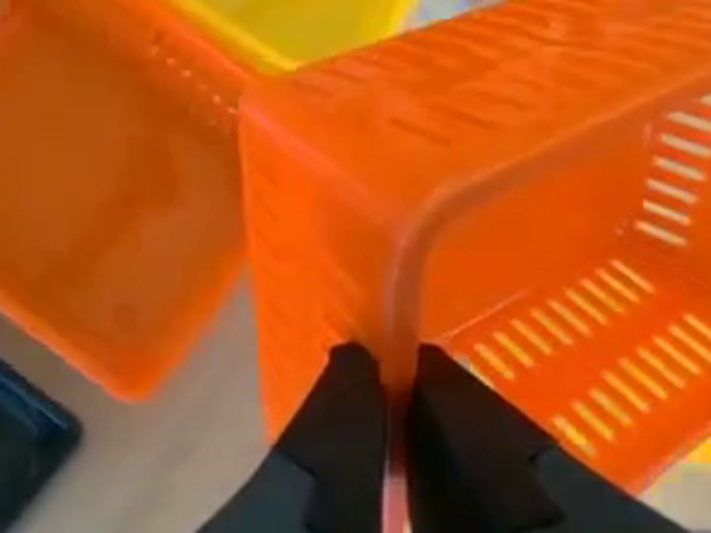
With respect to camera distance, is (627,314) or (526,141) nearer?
(526,141)

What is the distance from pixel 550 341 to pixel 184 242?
0.497 ft

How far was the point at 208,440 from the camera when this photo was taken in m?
0.43

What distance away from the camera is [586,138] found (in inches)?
4.11

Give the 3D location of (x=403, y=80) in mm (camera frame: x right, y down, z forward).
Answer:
(7, -29, 119)

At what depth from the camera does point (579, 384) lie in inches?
8.06

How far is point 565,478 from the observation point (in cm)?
6.7

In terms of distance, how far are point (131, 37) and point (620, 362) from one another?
0.663 ft

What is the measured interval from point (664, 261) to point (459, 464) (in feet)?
0.61

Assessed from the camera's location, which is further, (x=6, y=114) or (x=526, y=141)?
(x=6, y=114)

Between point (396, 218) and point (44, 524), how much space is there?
388 millimetres

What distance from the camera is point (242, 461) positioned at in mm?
436

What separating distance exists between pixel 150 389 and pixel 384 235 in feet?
0.55

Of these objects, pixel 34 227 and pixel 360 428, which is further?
pixel 34 227

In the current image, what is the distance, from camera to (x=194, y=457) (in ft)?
1.41

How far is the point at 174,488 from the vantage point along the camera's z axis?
1.391ft

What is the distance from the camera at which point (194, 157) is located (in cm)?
30.7

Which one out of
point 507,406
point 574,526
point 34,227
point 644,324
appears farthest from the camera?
point 34,227

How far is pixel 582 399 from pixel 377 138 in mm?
124

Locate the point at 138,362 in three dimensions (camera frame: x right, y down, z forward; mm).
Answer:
(-72, 32, 252)

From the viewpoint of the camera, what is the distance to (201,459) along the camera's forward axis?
1.412ft

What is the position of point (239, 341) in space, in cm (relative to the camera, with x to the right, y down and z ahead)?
(-6.8, 4.3, 44.7)

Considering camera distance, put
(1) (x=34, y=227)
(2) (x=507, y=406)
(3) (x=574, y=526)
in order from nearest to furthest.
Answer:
(3) (x=574, y=526)
(2) (x=507, y=406)
(1) (x=34, y=227)
